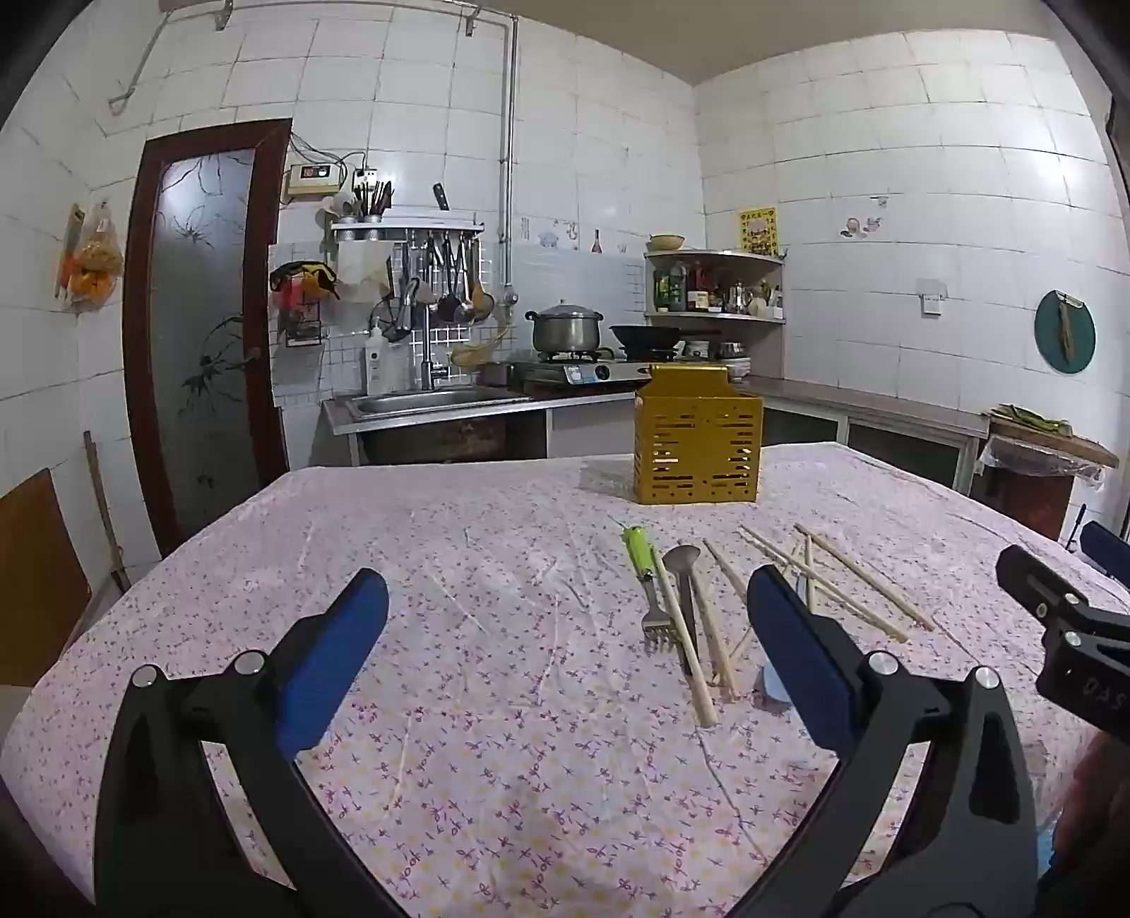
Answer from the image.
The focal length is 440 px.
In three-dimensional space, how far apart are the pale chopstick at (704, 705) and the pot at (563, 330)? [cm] 142.0 centimetres
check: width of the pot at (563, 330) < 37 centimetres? yes
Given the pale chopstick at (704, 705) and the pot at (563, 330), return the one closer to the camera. the pale chopstick
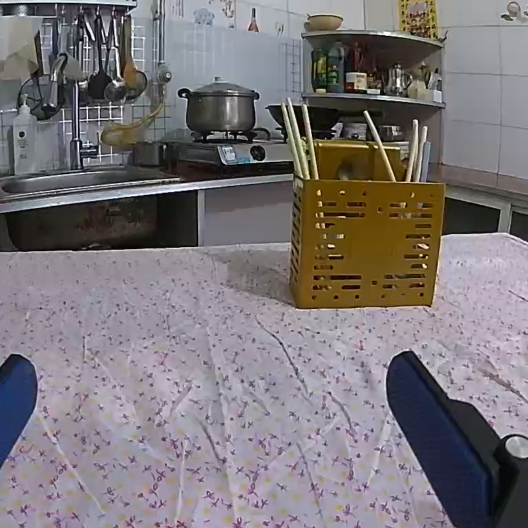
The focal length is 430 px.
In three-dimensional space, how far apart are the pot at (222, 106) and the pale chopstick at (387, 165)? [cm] 103.9 centimetres
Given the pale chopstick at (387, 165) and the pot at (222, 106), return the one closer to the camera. the pale chopstick
